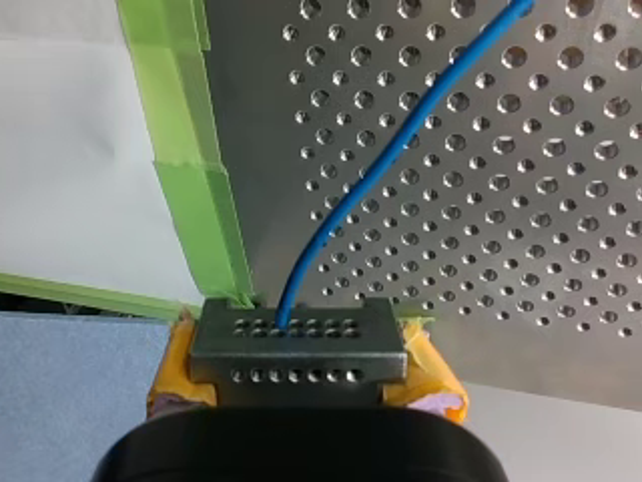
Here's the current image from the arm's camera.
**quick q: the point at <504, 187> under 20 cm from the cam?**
No.

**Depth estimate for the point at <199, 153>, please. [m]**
0.323 m.

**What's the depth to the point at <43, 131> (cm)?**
34.9 cm.

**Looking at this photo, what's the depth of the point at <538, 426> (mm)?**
419 mm.

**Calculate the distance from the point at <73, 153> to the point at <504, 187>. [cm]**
24.2 cm.

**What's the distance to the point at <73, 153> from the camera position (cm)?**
35.3 cm.

